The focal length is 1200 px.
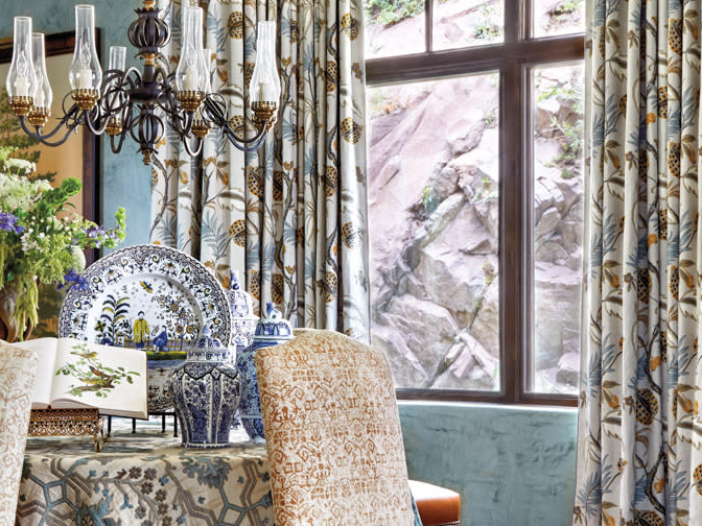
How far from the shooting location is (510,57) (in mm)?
5280

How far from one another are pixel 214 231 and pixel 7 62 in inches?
61.2

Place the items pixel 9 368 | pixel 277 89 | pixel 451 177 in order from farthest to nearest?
pixel 451 177
pixel 277 89
pixel 9 368

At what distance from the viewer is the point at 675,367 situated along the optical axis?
4.47 m

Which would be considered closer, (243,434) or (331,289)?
(243,434)

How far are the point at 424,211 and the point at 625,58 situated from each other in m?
1.19

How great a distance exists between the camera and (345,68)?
17.4ft

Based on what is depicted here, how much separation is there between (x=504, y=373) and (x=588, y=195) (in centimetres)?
89

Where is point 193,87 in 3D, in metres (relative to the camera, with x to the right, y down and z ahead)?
(-0.44, -0.49, 3.39)

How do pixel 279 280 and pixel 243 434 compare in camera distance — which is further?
pixel 279 280

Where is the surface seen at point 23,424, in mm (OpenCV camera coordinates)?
(-738, 364, 2679)

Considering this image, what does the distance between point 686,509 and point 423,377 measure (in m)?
1.43

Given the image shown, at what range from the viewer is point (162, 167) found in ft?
18.0

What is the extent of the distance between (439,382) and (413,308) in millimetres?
365

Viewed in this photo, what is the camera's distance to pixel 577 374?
16.7 ft

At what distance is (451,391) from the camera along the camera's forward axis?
5.35 m

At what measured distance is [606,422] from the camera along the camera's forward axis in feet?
15.2

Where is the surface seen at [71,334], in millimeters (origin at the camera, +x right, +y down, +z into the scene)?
(-810, 208, 3461)

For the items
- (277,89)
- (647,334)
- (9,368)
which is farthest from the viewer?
(647,334)

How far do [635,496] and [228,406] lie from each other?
6.88 feet

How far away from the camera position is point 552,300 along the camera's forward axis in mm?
5175

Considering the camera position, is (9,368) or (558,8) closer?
(9,368)

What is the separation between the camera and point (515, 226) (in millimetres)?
5220
